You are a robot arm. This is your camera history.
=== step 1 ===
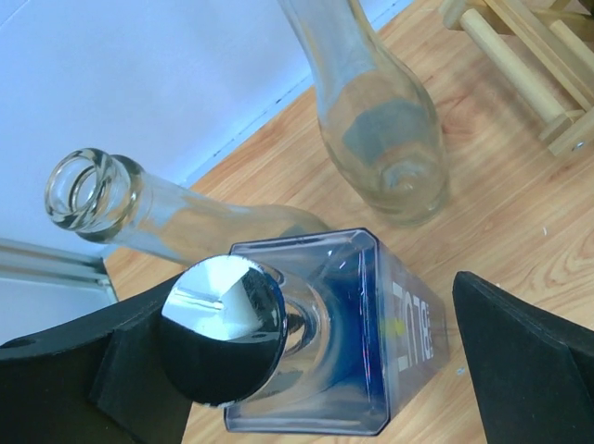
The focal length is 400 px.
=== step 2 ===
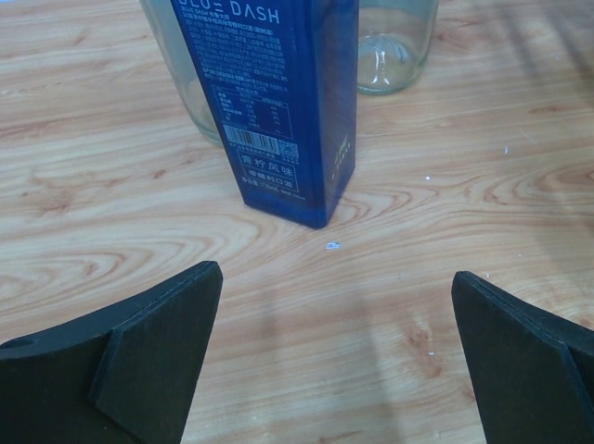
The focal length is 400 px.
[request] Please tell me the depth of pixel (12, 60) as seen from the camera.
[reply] Approximately 38.4 centimetres.
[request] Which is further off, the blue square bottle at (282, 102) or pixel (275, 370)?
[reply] It would be pixel (275, 370).
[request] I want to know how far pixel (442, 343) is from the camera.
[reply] 20.7 centimetres from the camera.
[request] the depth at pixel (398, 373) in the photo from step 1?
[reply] Somewhere near 12.2 centimetres.
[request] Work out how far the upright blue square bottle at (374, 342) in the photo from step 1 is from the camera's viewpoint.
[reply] Approximately 11.1 centimetres.
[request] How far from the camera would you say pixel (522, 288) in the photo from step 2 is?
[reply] 21.8 centimetres.
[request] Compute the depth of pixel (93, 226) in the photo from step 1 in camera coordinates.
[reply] Estimated at 13.7 centimetres.
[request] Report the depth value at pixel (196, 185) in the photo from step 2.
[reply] Roughly 28.4 centimetres from the viewpoint.
